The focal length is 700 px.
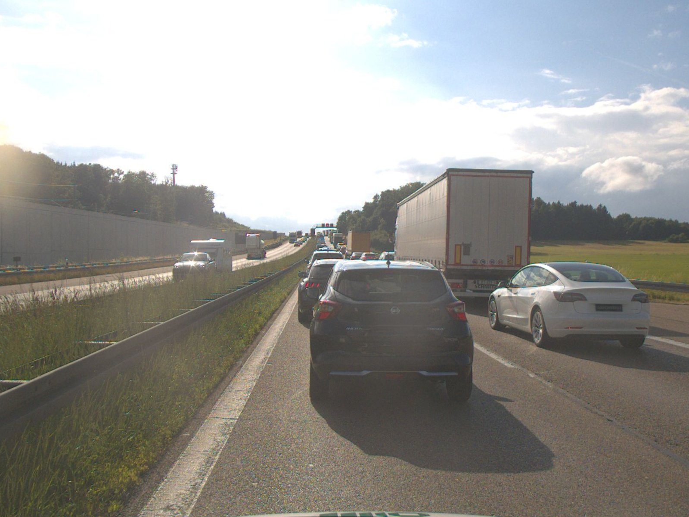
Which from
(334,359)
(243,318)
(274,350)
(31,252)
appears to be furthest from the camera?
(31,252)

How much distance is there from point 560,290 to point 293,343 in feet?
15.2

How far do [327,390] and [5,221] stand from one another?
5394 cm

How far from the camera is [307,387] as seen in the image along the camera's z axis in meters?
8.11

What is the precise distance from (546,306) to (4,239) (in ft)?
169

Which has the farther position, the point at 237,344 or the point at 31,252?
the point at 31,252

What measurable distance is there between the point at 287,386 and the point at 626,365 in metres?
5.10

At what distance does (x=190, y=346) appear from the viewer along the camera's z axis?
8354 millimetres

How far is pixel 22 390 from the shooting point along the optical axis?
168 inches

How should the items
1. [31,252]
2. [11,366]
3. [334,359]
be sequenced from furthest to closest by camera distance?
[31,252], [334,359], [11,366]

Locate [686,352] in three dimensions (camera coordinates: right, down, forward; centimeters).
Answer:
(571, 149, 1167)

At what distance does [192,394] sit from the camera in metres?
7.25

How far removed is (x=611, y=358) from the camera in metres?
10.9

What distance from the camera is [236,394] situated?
7.66 meters

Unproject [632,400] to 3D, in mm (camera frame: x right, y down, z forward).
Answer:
(3146, 1473, 7641)

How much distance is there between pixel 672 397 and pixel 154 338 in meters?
5.78

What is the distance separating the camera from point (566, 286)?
38.9 ft

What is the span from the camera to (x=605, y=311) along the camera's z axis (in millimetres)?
11545

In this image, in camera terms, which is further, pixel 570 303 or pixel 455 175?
pixel 455 175

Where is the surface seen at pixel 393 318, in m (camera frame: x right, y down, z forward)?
(0.49, 0.58, 7.02)

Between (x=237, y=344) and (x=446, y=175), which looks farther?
(x=446, y=175)

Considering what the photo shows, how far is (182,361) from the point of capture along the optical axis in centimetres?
770

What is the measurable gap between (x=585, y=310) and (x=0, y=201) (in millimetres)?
51850
